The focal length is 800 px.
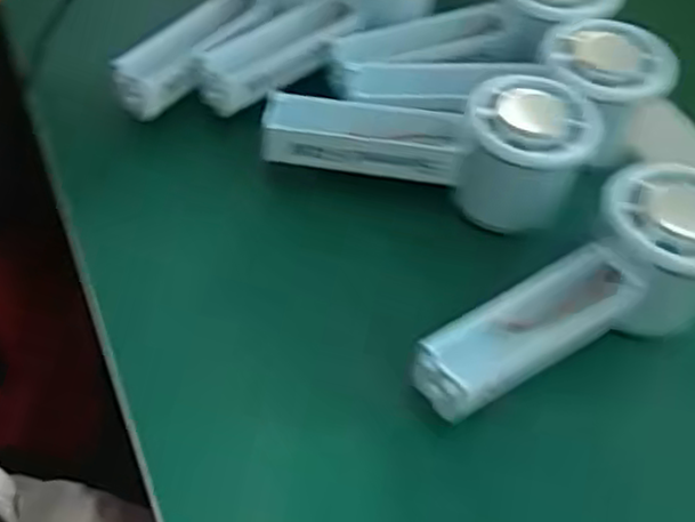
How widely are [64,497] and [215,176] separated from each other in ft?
0.780

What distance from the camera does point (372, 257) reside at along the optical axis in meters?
0.432

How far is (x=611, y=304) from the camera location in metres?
0.362

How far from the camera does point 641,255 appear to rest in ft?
1.177

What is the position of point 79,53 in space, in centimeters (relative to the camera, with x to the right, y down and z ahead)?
(-17.4, -13.6, 49.6)

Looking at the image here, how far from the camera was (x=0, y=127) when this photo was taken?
611mm

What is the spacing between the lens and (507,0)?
451 mm

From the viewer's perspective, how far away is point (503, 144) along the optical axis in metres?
0.381

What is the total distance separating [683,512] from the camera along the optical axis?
36.0 centimetres

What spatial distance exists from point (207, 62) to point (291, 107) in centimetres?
5.6

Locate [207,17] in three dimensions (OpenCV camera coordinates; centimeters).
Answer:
(-8.0, -13.9, 44.5)

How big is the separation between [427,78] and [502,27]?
5.5cm

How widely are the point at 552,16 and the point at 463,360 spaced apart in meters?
0.202

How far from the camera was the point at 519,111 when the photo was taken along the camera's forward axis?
1.306ft

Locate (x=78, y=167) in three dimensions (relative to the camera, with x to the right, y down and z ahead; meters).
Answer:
(-0.175, -0.061, 0.497)

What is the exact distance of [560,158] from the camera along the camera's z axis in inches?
15.00

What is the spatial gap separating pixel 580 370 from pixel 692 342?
0.049 meters
